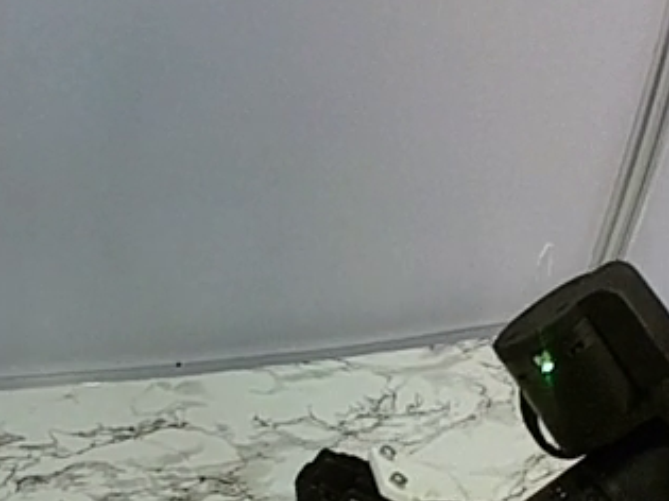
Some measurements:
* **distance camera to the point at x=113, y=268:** 62 centimetres
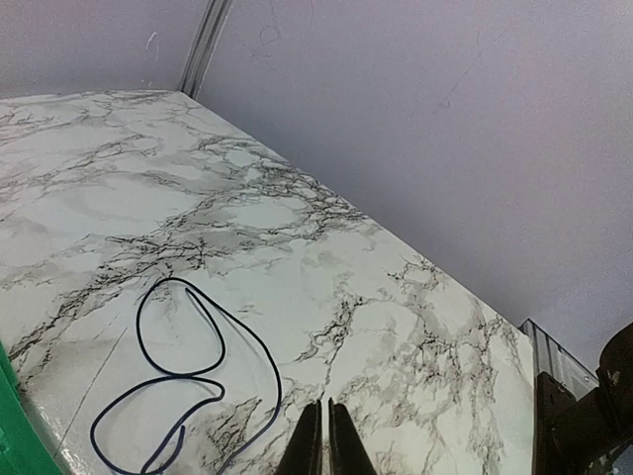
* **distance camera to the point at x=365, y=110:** 45 centimetres
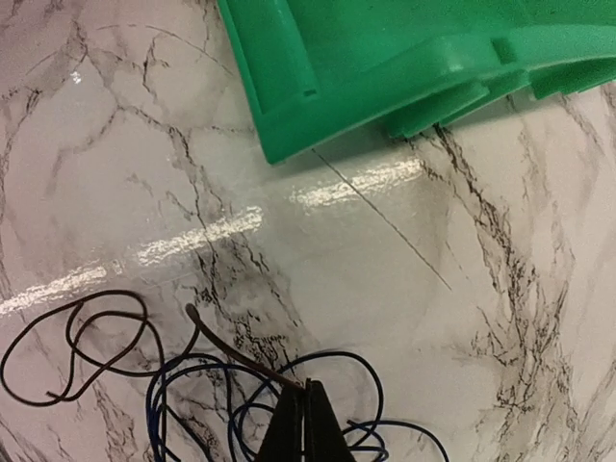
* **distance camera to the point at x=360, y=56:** 13 centimetres
